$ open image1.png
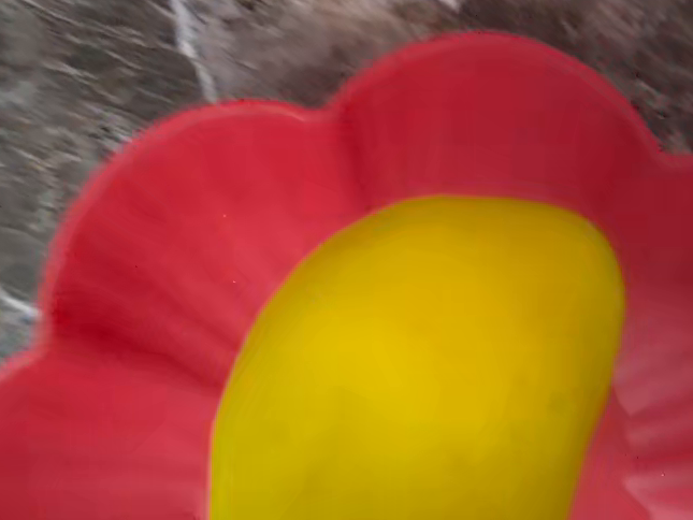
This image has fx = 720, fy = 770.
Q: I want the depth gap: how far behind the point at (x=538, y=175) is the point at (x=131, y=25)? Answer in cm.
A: 3.7
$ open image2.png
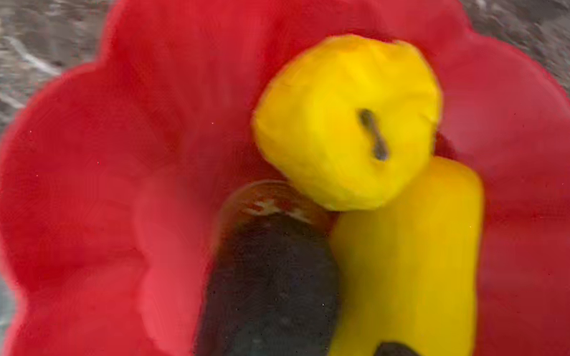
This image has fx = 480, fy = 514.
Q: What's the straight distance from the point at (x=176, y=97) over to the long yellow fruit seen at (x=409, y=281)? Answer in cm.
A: 11.5
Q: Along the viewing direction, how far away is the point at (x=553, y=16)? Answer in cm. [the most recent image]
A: 32.2
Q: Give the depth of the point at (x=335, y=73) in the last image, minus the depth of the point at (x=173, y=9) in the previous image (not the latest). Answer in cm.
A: -4.0
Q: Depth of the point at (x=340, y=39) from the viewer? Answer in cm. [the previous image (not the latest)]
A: 23.3
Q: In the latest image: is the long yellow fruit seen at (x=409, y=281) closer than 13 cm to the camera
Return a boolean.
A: False
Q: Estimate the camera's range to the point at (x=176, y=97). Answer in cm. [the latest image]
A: 22.3
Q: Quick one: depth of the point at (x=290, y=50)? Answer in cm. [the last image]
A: 24.0
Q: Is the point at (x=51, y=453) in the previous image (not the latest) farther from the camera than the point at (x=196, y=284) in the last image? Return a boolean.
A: False
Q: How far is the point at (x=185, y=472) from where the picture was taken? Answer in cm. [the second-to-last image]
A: 22.9
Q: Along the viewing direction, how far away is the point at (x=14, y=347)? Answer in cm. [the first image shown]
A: 23.7
